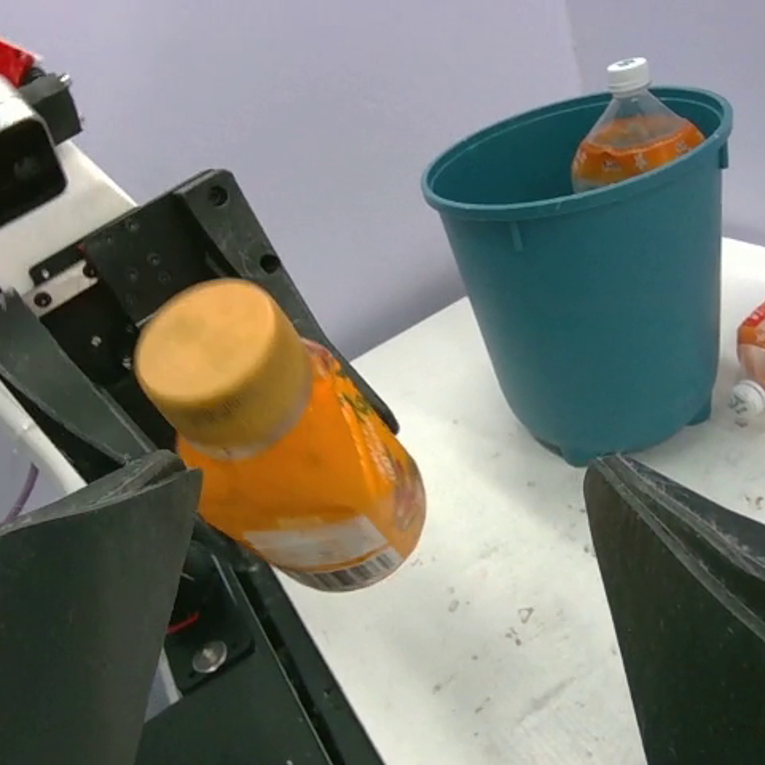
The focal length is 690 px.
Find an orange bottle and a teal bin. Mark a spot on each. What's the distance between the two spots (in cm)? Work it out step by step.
Orange bottle: pixel (311, 478), depth ≈ 18.0 cm
Teal bin: pixel (588, 266), depth ≈ 49.7 cm
Difference in the image plane ≈ 19.1 cm
Depth difference = 49.7 - 18.0 = 31.7 cm
Total distance = sqrt(difference in the image plane^2 + depth difference^2) = sqrt(19.1^2 + 31.7^2) = 37.0 cm
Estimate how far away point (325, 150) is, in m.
0.853
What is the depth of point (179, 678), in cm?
57.5
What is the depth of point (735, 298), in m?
0.783
